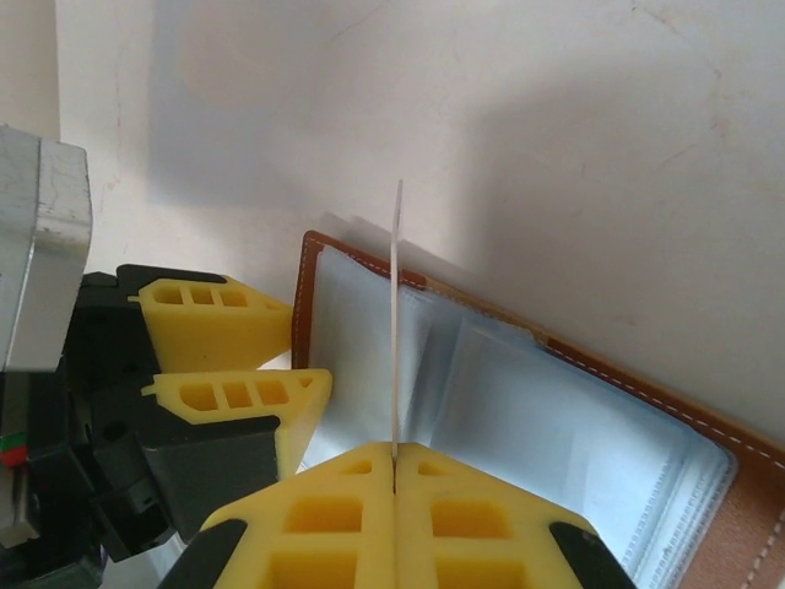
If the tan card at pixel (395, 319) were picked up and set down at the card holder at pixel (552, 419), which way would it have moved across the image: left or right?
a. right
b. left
a.
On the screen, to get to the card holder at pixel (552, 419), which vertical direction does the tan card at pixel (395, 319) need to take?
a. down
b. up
a.
